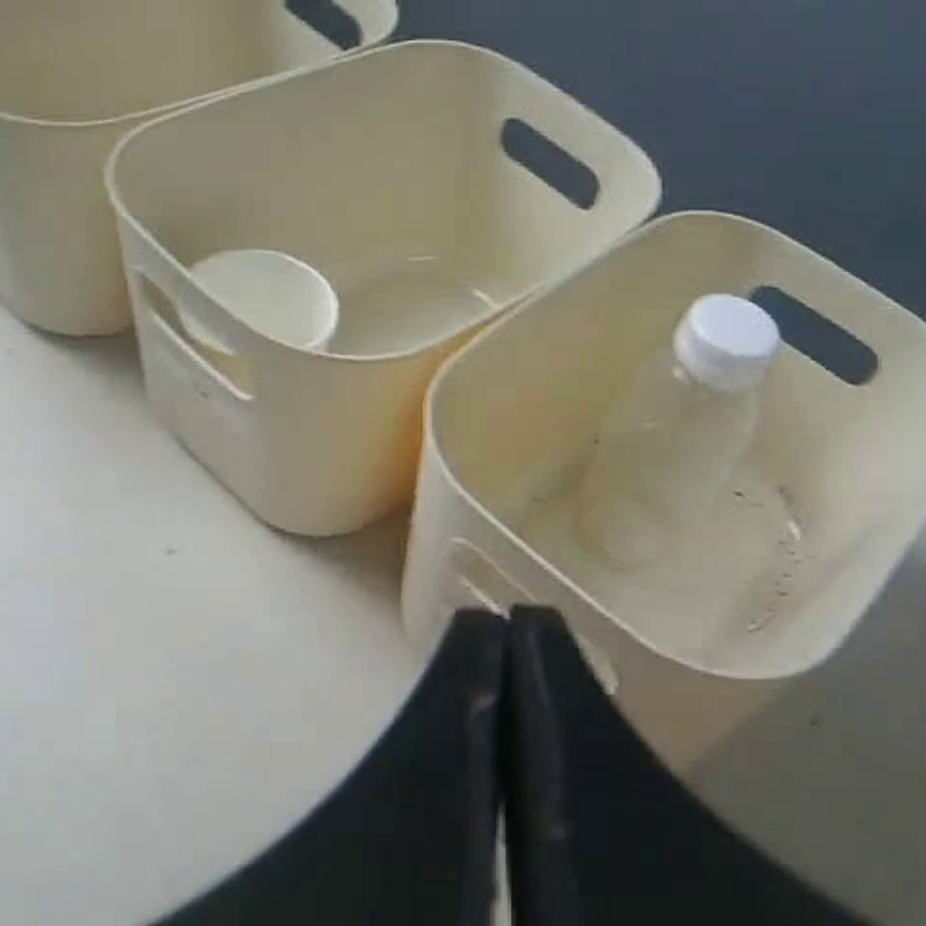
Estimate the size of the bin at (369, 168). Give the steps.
Physical size: about 28.4 cm
Edge pixels: (172, 431), (492, 52)
Size in the image = sqrt((492 - 172)^2 + (431 - 52)^2) = 496 px
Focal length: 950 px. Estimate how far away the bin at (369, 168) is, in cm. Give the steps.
Distance from the camera = focal length * physical size / size in the image = 950 * 28.4 / 496 = 54.4 cm
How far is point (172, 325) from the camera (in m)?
0.433
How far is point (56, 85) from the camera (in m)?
0.567
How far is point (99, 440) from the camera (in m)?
0.488
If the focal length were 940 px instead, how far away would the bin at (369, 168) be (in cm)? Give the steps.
Distance from the camera = focal length * physical size / size in the image = 940 * 28.4 / 496 = 53.8 cm
